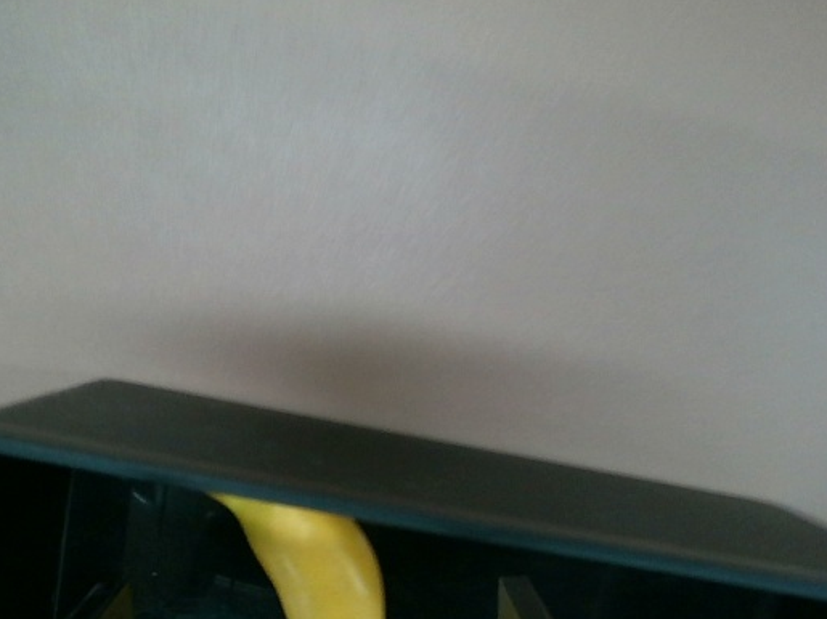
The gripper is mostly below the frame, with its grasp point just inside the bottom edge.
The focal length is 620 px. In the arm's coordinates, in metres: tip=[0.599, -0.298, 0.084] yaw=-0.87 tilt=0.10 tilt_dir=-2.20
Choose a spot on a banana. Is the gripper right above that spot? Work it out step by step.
Banana: pixel (315, 555)
Going straight down, the gripper lands at: (327, 466)
Error right in the picture ~ -0.004 m
Error up in the picture ~ -0.022 m
Picture right, in the arm's axes = (cos(yaw), sin(yaw)) = (cos(-0.87), sin(-0.87)) = (0.645, -0.764)
Picture up, in the arm's axes = (-sin(yaw), cos(yaw)) = (0.764, 0.645)
Move = error right * picture right + error up * picture up = -0.004 * (0.645, -0.764) + (-0.022) * (0.764, 0.645) = (-0.019, -0.011) m
New position = tip + move = (0.599, -0.298) + (-0.019, -0.011) = (0.580, -0.309) m
Distance to move = sqrt((-0.019)**2 + (-0.011)**2) = 0.022 m
Lined up (within 0.02 m)? 0.022 >= 0.02, so no
